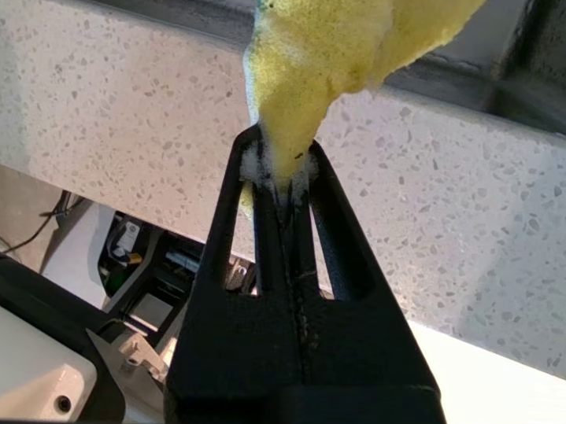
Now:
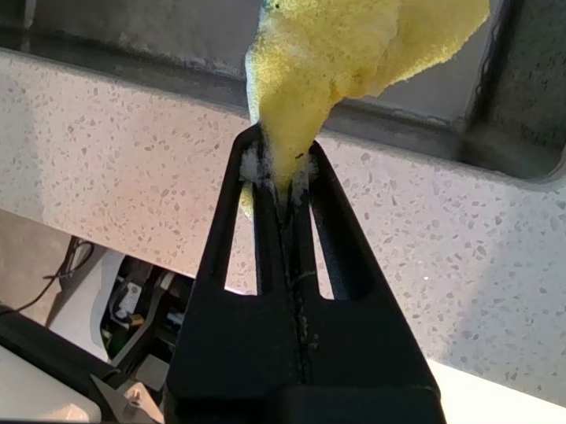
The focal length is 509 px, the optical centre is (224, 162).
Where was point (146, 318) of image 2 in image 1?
[145, 258]
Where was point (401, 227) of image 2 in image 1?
[440, 195]
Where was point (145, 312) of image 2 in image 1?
[143, 251]
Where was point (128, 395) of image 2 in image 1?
[125, 348]
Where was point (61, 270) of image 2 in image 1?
[58, 208]
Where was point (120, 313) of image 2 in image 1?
[118, 251]
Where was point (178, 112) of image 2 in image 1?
[184, 51]
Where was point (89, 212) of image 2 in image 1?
[81, 164]
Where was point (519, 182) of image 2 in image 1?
out of view
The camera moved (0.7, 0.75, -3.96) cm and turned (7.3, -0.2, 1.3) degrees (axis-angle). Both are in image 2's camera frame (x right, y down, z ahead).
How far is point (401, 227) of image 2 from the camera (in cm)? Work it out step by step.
Match in image 1: (440, 195)
Lens distortion: small
Corrected for the turn = (440, 195) rotated by (-7.3, 0.2, -1.3) degrees = (447, 256)
Shift in x = 447 - 401 = 46 px
Pixels from centre = 447 - 224 = 223 px
Depth = (focal length * move right - pixels from centre * move ahead) / shift = (509 * 0.7 - 223 * (-3.96)) / 46 = (356.3 - (-883.08)) / 46 = 1239.38 / 46 = 26.9 cm
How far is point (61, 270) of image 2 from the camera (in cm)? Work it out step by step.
Match in image 1: (58, 208)
Lens distortion: small
Corrected for the turn = (58, 208) rotated by (-7.3, 0.2, -1.3) degrees = (58, 278)
Shift in y = 278 - 270 = 8 px, too small to triangulate
Depth ≈ 109.8 cm
